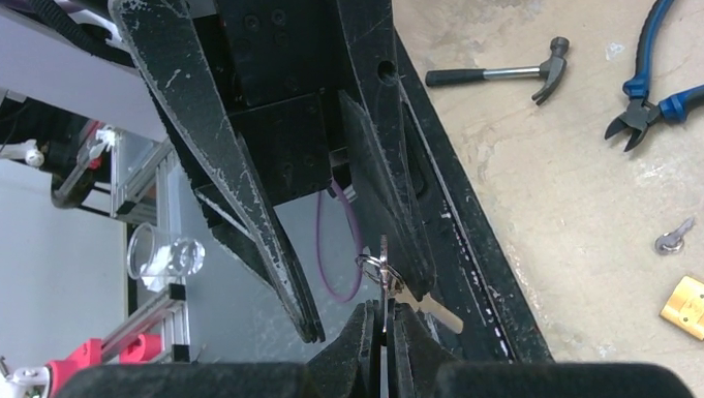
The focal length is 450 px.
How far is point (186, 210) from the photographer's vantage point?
87.3cm

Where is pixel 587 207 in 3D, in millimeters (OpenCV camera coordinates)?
(206, 7, 375)

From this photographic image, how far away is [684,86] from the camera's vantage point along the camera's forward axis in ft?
1.128

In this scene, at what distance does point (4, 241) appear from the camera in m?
2.116

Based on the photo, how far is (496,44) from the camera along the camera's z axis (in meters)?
0.484

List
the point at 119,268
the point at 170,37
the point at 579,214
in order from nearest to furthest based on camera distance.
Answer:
1. the point at 170,37
2. the point at 579,214
3. the point at 119,268

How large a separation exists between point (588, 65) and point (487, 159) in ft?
0.424

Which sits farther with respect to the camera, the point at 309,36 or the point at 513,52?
the point at 513,52

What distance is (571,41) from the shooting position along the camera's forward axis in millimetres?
425

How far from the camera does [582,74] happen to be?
0.408m

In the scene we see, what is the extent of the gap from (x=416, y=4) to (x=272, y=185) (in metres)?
0.479

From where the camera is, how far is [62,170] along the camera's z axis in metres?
1.483

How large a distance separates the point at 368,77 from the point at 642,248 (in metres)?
0.298

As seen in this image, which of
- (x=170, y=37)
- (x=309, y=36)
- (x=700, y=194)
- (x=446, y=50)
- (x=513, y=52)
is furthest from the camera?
(x=446, y=50)

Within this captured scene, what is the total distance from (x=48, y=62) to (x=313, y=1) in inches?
30.68

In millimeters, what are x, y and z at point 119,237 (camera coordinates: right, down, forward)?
(-1224, 204, 2478)

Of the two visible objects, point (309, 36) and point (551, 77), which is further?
point (551, 77)

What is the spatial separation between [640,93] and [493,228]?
17.3 cm

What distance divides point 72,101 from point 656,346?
36.99 inches

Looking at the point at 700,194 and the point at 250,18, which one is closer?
the point at 250,18

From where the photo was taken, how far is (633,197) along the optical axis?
1.151 feet

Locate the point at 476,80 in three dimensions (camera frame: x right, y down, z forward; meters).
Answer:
(0.138, -0.131, 0.488)

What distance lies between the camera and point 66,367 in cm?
87.7
